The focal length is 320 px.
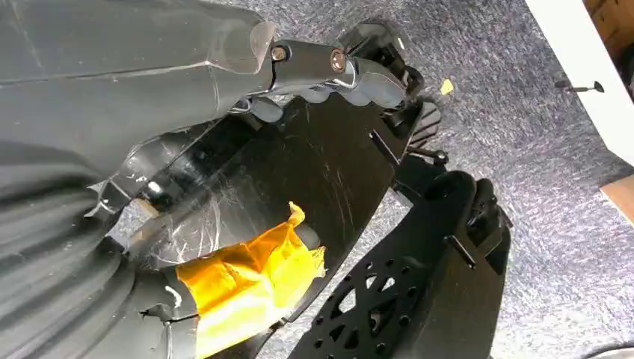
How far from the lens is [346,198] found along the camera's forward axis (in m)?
0.213

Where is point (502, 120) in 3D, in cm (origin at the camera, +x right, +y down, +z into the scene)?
(37.1, -12.4, 65.5)

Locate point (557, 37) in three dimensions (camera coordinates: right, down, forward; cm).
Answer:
(39.2, -23.9, 52.8)

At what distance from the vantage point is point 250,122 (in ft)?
0.619

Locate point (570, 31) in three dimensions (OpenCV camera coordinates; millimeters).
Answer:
(377, -227, 481)

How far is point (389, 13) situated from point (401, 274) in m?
0.504

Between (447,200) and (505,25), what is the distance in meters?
0.427

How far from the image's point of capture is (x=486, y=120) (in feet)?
2.168

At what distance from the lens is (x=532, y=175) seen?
2.317 ft

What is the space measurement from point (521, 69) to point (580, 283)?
626 mm

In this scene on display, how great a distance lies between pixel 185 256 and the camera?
166 millimetres

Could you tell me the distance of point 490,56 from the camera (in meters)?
0.597

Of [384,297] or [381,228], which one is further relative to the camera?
[381,228]

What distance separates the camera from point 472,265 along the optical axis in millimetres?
289

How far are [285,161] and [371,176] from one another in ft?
0.236

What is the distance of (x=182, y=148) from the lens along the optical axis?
0.168m

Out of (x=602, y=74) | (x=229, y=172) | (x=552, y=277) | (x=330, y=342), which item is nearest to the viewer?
(x=229, y=172)

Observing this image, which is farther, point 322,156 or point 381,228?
point 381,228

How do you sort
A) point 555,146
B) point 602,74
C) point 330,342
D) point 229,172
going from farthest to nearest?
point 555,146
point 602,74
point 330,342
point 229,172

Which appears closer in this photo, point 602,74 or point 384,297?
point 384,297

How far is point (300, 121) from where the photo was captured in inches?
7.90

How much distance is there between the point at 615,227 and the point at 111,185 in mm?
988

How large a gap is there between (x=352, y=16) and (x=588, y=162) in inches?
22.80
